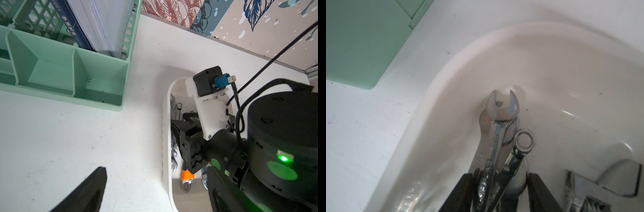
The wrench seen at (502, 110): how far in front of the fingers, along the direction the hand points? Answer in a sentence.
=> Measured along the approach axis, the fingertips are short of the wrench seen at (502, 110) by 1.8 cm.
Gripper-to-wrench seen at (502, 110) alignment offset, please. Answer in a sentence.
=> Pointing the fingers straight at the wrench seen at (502, 110) calls for a shift of 0.2 cm to the right and 4.1 cm up.
